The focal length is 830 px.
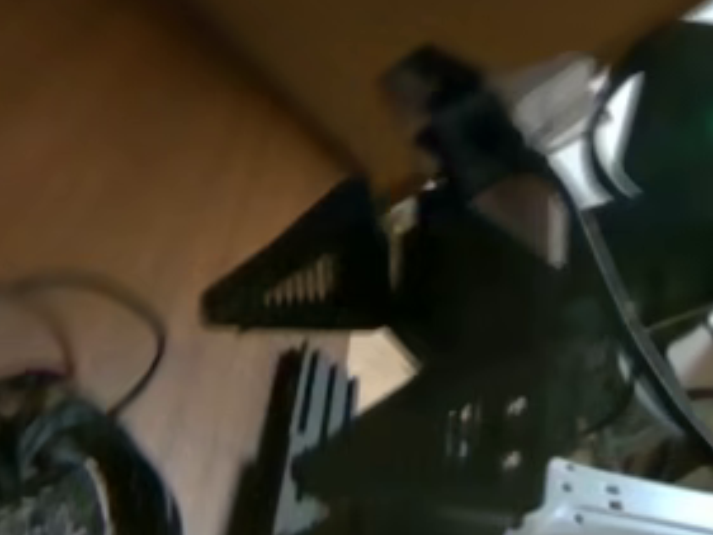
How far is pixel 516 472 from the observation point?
0.829 ft

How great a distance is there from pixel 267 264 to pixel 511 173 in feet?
0.352

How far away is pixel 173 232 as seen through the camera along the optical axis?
25.11 inches

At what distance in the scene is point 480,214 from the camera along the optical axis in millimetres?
277

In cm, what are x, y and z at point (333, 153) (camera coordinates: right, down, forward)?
(-2.1, -12.5, 91.5)

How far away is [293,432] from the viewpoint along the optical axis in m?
0.588

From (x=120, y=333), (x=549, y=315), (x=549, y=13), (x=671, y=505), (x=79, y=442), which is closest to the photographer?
(x=549, y=315)

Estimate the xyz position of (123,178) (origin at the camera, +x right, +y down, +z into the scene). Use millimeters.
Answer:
(-162, -65, 628)

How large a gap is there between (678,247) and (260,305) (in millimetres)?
165

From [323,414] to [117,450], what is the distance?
0.170 m

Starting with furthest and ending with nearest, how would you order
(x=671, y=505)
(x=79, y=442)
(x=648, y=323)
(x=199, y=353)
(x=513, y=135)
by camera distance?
(x=199, y=353), (x=79, y=442), (x=671, y=505), (x=648, y=323), (x=513, y=135)

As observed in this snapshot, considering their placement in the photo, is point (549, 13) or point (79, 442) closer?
point (79, 442)

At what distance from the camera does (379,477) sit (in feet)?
0.828

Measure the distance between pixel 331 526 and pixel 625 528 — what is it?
16.6 centimetres

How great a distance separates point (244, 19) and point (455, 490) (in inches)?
28.12

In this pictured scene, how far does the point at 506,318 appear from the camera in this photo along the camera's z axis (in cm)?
24.4

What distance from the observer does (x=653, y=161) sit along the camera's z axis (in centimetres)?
29.9

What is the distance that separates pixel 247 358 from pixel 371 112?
39.2 cm

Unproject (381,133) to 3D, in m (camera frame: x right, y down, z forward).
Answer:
(0.031, -0.152, 0.936)

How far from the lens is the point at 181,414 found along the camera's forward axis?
55.0cm

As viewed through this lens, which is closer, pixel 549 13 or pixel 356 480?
pixel 356 480

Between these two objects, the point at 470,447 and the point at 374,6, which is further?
the point at 374,6

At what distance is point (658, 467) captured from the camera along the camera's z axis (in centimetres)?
44.1
